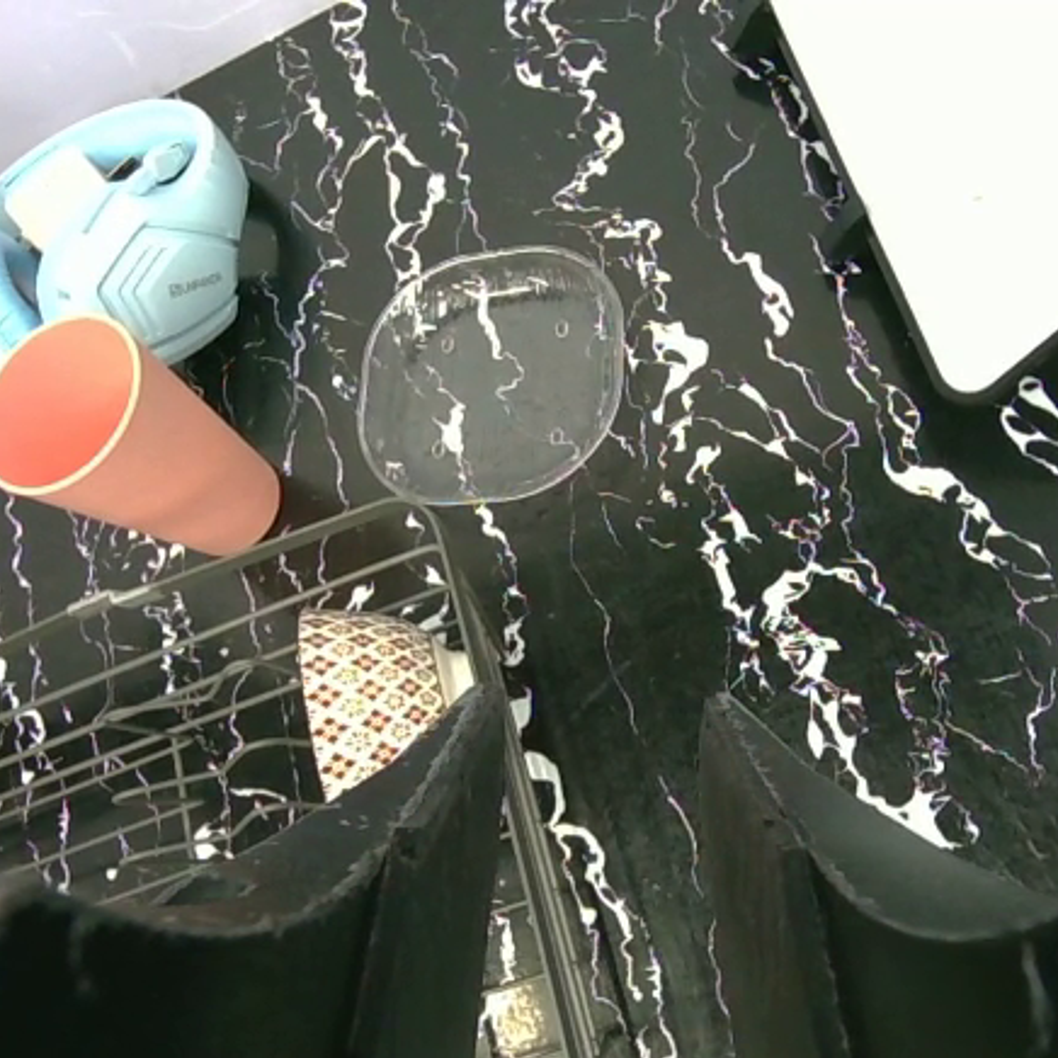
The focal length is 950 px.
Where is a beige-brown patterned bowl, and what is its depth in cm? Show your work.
Position in the image: (382, 680)
Endpoints: (308, 707), (472, 674)
Size in the image = sqrt((472 - 308)^2 + (707 - 674)^2) = 167 px
True size: about 6.4 cm
Distance = focal length * true size / size in the image = 950 * 6.4 / 167 = 36.4 cm
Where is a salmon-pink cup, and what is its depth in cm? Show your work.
Position in the image: (149, 474)
Endpoints: (109, 520), (158, 360)
Size in the image = sqrt((158 - 109)^2 + (520 - 360)^2) = 167 px
True size: about 7.7 cm
Distance = focal length * true size / size in the image = 950 * 7.7 / 167 = 43.8 cm
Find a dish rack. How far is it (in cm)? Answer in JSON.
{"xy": [122, 746], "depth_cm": 50.6}
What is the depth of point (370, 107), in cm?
59.2
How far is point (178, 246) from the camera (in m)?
0.51
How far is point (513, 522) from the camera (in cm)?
48.1
